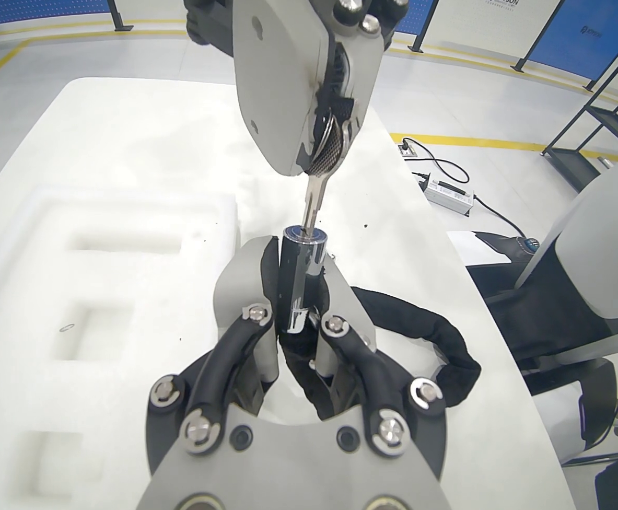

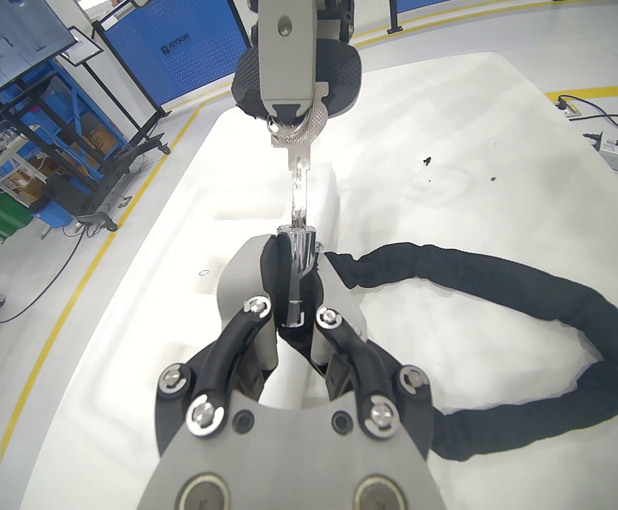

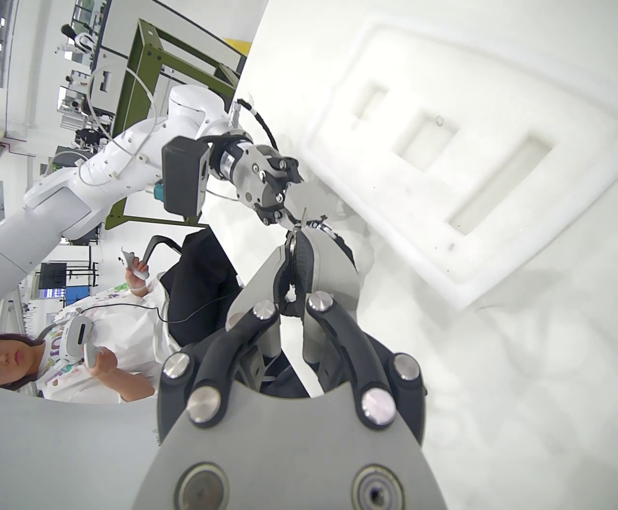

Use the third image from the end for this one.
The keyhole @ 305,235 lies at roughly 4in from the camera.
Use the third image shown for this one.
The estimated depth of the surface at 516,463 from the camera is 8in.
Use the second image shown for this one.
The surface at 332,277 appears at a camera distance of 4in.
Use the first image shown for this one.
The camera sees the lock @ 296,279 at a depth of 4in.
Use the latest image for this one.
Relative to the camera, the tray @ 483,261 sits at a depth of 8in.
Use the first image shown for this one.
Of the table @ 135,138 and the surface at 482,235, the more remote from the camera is the surface at 482,235.
